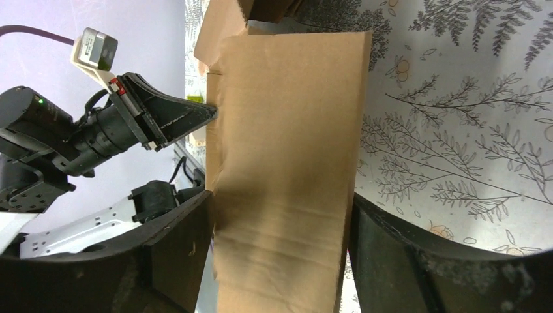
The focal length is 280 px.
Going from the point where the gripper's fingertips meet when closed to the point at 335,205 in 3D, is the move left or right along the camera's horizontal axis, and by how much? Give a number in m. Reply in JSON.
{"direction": "right", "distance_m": 0.024}

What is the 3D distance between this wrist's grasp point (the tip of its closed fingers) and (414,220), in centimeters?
14.0

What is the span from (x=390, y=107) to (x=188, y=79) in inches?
21.68

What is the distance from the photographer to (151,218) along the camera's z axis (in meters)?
0.510

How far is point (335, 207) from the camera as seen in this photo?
0.115m

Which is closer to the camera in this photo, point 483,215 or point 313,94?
point 313,94

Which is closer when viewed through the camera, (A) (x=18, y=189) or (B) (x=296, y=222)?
(B) (x=296, y=222)

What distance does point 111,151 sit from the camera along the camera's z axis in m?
0.356

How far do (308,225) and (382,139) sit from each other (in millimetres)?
155

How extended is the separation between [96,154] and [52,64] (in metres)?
0.422

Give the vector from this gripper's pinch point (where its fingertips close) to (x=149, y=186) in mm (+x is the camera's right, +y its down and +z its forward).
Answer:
(-250, 33, 391)

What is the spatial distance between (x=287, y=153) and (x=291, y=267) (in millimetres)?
50

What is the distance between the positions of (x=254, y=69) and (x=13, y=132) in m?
0.310

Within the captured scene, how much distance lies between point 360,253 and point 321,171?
37 mm

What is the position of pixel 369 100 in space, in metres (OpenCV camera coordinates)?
(0.081, -0.053, 0.252)

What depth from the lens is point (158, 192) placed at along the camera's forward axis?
21.09 inches

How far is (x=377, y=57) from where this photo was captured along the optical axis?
240mm

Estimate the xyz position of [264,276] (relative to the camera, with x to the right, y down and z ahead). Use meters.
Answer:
(-0.007, 0.054, 0.129)

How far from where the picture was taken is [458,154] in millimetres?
195

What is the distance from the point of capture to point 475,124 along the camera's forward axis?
0.184 m

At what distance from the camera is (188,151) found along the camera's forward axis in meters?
0.735

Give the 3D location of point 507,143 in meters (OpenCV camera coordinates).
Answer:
(0.140, -0.010, 0.171)

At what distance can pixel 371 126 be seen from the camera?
253 millimetres

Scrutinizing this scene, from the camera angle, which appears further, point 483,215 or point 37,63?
point 37,63

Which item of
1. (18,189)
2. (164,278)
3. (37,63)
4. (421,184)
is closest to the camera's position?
(164,278)

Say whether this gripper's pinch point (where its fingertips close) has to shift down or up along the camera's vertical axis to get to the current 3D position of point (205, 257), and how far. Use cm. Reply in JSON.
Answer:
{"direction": "down", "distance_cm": 2.7}

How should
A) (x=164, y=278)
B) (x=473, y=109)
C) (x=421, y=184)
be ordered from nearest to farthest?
(x=164, y=278) < (x=473, y=109) < (x=421, y=184)
